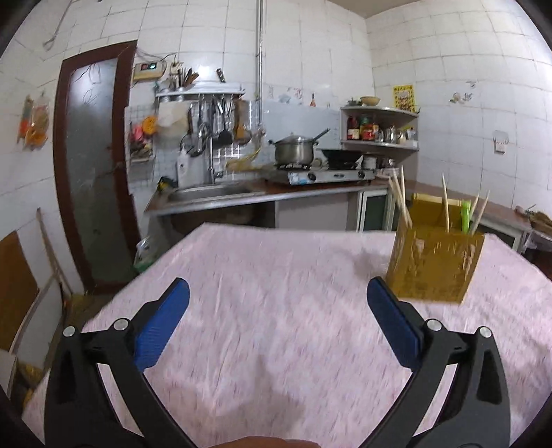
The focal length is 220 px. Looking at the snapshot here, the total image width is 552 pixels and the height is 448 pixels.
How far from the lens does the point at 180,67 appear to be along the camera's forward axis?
1043 millimetres

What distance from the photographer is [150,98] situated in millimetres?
1055

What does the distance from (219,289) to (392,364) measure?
0.282 meters

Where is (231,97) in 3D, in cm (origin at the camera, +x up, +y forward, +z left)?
(84.1, 124.0, 29.8)

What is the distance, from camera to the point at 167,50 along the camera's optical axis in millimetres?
968

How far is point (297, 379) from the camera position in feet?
0.609

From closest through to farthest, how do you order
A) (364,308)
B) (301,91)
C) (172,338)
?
(172,338) < (364,308) < (301,91)

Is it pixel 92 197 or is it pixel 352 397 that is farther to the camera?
pixel 92 197

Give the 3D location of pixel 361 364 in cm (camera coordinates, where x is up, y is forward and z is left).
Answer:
(-16.5, 19.8, -9.9)

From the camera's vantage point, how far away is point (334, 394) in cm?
16.3

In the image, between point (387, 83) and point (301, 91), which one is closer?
point (301, 91)

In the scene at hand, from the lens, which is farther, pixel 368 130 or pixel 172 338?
pixel 368 130

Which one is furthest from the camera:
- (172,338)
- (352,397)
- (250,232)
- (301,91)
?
(301,91)

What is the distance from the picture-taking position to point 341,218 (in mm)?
1367

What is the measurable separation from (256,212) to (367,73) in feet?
6.478

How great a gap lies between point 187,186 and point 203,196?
0.364 metres

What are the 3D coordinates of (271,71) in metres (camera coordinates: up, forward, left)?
(1.164, 1.353, 0.038)

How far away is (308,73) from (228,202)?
138.9 centimetres

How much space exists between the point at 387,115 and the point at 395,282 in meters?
1.930

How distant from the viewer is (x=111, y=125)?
0.996 meters

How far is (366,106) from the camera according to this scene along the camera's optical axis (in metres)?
1.555

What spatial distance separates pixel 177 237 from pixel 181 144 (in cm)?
64.4

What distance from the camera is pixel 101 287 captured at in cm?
123.9
